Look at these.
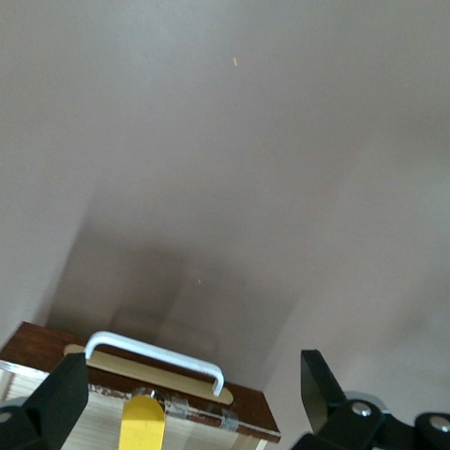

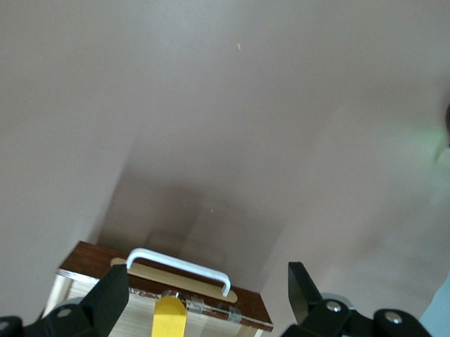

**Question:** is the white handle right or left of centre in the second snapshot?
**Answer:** left

